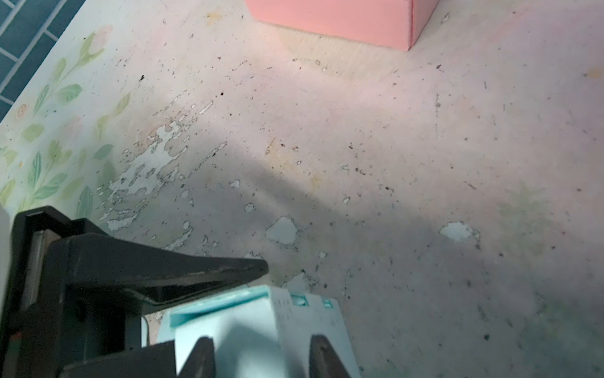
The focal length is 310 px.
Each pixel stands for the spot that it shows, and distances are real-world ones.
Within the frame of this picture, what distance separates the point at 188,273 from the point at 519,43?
0.224 meters

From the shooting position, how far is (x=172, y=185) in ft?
0.843

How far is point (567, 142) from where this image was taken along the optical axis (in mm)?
181

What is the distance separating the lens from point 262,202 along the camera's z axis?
0.225 meters

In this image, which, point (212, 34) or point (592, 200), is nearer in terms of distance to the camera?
point (592, 200)

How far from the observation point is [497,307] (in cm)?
16.8

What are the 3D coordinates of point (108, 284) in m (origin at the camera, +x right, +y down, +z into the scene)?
(-0.074, 0.034, 0.110)

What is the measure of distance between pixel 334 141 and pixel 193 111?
0.140m

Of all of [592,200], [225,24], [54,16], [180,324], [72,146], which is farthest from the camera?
[54,16]

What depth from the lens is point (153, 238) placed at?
0.809 ft

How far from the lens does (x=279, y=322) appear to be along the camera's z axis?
0.096 m

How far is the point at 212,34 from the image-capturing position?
30.0cm

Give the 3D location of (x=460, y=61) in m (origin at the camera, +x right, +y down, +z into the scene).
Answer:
(0.099, -0.077, 0.211)

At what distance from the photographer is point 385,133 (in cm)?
21.2

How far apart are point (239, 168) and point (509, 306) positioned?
17.8 cm

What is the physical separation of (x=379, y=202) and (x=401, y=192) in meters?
0.014

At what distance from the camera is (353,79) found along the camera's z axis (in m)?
0.232

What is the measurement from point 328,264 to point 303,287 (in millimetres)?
21

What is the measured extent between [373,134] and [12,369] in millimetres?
208

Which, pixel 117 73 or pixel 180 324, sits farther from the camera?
pixel 117 73

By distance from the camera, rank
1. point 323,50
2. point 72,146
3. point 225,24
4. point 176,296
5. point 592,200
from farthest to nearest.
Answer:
point 72,146
point 225,24
point 323,50
point 592,200
point 176,296

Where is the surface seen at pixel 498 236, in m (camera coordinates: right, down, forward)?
(0.099, 0.022, 0.177)

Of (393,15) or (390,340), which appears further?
(393,15)
